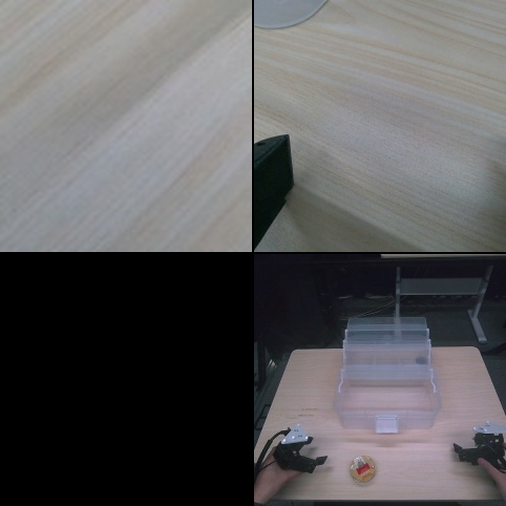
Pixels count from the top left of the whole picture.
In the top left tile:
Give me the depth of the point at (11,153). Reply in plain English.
13.9 centimeters, roughly.

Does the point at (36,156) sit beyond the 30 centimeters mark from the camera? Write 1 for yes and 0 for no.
0

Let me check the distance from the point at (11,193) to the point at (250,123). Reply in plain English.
6.6 centimeters or so.

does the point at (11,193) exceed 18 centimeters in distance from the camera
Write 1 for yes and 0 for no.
0

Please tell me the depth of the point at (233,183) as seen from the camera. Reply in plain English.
Roughly 13.8 centimeters.

